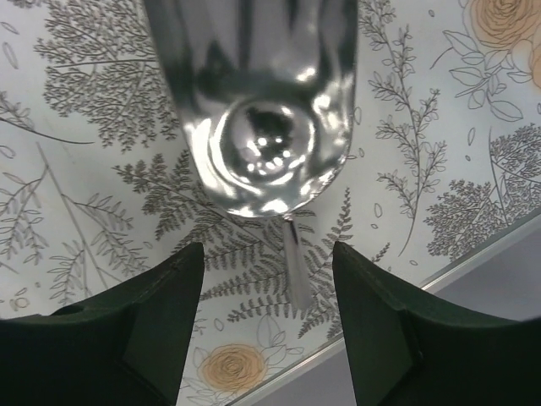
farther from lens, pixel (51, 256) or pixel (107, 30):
Pixel (51, 256)
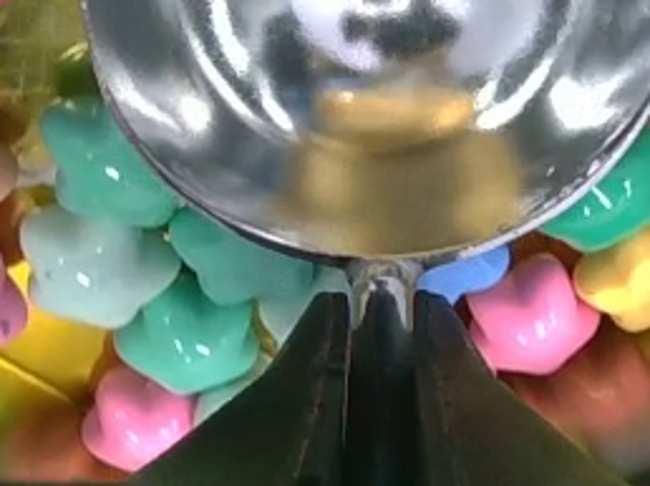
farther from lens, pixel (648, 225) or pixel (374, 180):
Pixel (648, 225)
